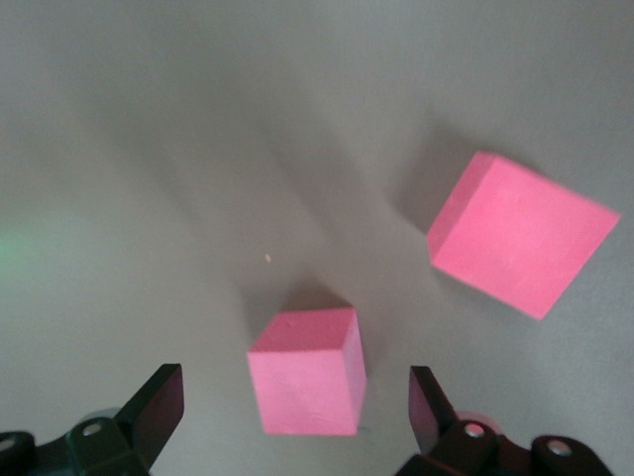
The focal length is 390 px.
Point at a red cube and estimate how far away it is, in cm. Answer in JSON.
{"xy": [305, 373], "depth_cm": 22.6}
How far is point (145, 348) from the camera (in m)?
0.321
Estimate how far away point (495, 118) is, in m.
0.222
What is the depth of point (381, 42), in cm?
22.5
